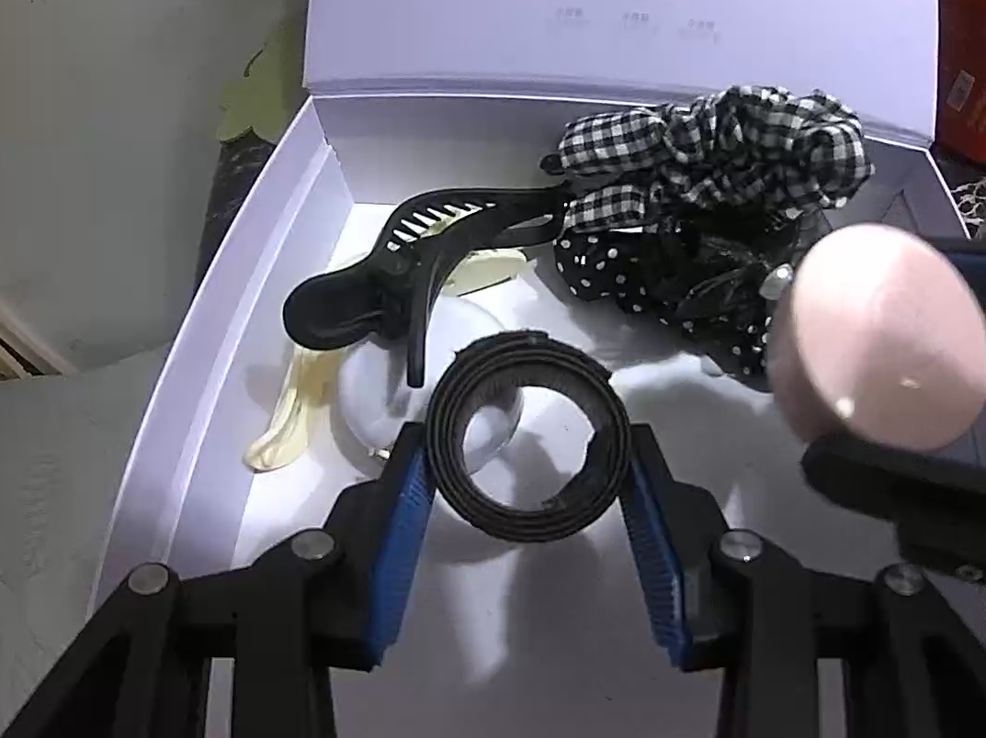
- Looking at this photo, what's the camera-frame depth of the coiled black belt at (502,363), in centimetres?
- The coiled black belt at (502,363) sits about 11.5 centimetres away.
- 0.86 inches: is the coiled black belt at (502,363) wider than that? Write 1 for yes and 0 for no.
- 1
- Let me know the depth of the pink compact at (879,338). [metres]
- The camera is 0.093 metres from the pink compact at (879,338).
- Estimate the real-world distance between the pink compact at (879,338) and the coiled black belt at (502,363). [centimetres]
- They're about 7.6 centimetres apart.
